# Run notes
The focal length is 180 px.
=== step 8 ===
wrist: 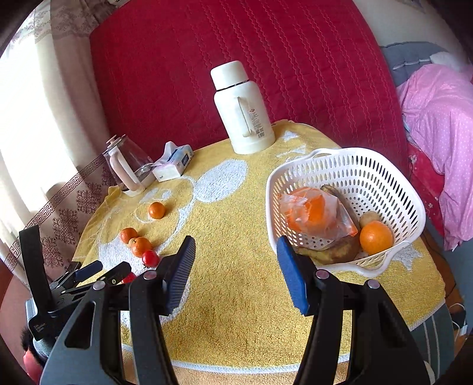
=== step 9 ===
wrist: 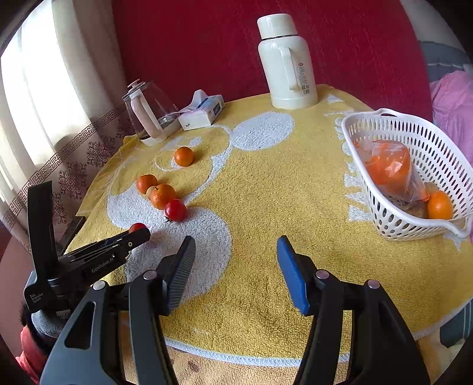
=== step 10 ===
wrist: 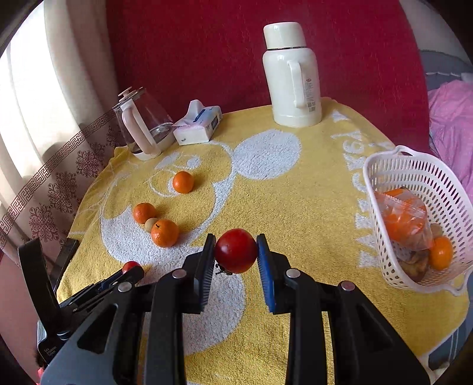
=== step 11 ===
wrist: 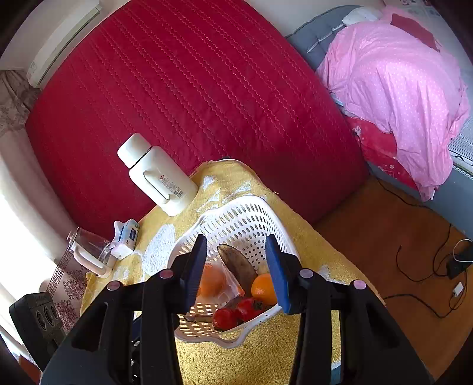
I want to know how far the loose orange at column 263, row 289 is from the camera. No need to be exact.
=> Close to 17 cm.
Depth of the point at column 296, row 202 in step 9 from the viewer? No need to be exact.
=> It's about 20 cm away.
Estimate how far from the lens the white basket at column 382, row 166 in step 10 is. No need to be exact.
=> Around 16 cm.
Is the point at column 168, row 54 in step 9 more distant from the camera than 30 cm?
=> yes
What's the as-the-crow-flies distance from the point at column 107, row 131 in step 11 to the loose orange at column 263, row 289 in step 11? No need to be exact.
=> The distance is about 105 cm.
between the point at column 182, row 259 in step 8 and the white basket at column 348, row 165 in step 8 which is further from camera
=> The white basket at column 348, row 165 in step 8 lies farther out.
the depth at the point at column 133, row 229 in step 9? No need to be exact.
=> I'd estimate 21 cm.
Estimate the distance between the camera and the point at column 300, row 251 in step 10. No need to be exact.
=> 19 cm from the camera.
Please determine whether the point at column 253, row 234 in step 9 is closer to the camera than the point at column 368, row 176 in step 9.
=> no
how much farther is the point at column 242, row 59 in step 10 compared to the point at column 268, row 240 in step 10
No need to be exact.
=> Roughly 43 cm farther from the camera.
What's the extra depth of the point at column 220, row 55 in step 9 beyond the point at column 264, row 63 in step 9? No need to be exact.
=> by 34 cm
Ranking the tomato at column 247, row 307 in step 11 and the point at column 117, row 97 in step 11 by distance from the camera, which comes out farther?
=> The point at column 117, row 97 in step 11.
